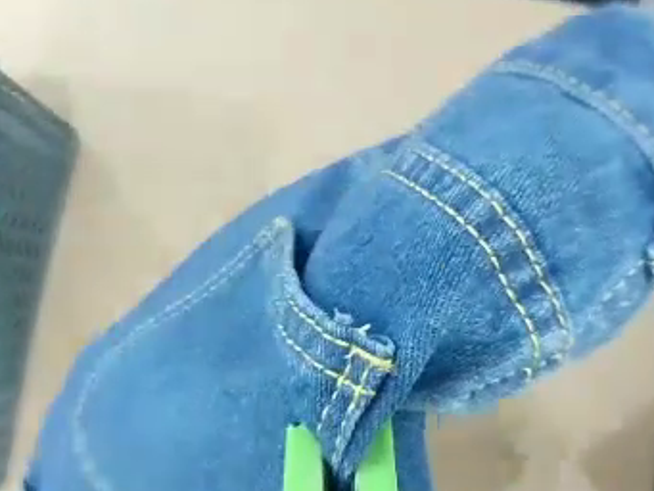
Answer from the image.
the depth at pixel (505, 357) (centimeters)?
14.5
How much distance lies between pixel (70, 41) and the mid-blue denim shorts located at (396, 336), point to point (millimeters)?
457
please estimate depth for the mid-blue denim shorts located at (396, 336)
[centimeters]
13.4
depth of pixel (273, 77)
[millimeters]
468
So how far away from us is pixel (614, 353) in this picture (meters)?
0.410
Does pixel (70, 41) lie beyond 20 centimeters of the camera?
Yes.
